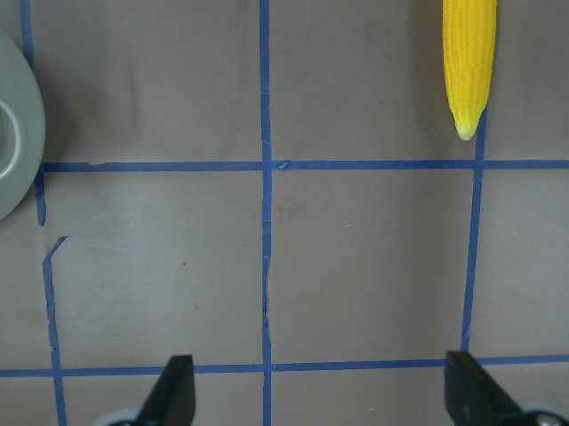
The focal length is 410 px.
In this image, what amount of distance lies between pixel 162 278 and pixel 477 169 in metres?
0.38

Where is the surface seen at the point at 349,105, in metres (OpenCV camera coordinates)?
(0.069, -0.117, 0.443)

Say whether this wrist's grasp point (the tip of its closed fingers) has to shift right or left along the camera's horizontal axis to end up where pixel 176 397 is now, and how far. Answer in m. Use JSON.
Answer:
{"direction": "left", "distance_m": 0.045}

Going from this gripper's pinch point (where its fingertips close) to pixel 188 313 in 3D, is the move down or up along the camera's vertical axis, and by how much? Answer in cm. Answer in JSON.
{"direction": "down", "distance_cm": 5.7}

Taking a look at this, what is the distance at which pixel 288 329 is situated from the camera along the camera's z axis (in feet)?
1.60

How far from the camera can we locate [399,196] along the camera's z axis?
0.46 metres

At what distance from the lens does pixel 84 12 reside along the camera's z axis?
0.41 metres

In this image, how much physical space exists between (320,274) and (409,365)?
16.1 centimetres

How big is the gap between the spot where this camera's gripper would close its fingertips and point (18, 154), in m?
0.31

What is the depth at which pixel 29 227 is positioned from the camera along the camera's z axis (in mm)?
451

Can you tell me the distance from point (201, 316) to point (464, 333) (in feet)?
1.03

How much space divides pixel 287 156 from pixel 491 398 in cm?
35.9

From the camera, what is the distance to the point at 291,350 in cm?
49.1

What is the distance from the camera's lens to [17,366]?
480 mm

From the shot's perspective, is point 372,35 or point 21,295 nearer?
point 372,35

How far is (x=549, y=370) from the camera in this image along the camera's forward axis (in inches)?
20.16

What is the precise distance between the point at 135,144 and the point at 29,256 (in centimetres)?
17.5

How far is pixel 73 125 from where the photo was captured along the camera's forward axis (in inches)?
17.06

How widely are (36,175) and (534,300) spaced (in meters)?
0.59

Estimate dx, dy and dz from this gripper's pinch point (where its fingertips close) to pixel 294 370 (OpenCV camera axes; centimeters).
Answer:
(-0.1, 13.0, 33.6)

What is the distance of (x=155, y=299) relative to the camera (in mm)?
472

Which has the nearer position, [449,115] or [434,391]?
[449,115]

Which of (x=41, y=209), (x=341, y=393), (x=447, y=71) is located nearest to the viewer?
(x=447, y=71)

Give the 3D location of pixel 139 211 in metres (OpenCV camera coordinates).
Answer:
(-0.161, -0.003, 0.453)

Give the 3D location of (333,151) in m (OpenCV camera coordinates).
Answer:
(0.053, -0.069, 0.451)

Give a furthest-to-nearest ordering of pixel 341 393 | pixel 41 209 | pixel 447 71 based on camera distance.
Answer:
pixel 341 393 → pixel 41 209 → pixel 447 71

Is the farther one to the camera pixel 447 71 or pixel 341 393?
pixel 341 393
